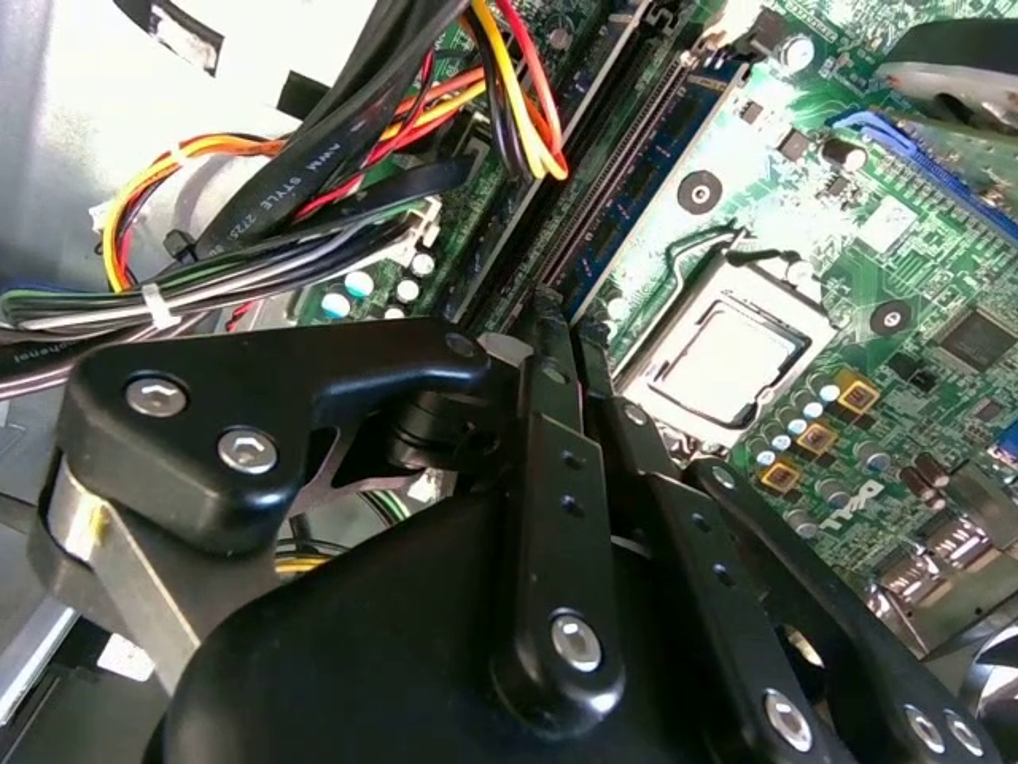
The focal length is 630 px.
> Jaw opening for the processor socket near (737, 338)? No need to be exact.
0.05 m
